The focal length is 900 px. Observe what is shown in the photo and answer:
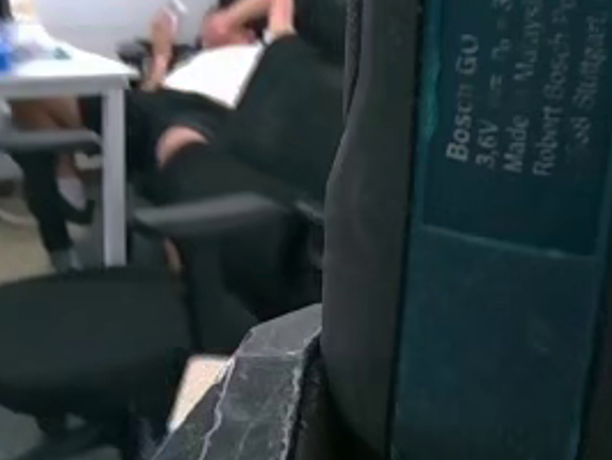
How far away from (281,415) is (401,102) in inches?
1.00

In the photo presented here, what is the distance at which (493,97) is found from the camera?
6.0cm

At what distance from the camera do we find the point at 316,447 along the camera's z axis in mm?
72

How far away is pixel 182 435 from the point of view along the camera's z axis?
7.0 cm

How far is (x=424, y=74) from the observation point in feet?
0.20

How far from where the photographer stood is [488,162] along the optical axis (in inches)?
2.41

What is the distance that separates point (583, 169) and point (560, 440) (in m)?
0.02

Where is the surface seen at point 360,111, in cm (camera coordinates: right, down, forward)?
(0.4, -0.9, 6.7)

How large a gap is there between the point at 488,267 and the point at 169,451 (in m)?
0.03

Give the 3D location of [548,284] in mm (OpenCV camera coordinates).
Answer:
(17, 4, 62)

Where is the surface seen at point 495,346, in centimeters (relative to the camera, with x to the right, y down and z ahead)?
(1.4, 0.9, 6.5)

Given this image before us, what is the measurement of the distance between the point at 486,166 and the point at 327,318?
0.02m

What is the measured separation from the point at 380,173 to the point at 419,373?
0.02 m

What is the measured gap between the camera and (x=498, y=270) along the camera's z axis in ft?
0.21

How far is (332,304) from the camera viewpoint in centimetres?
7.5

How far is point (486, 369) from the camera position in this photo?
0.07 m

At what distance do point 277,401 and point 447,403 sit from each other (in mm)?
13

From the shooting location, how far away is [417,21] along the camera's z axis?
0.06 m
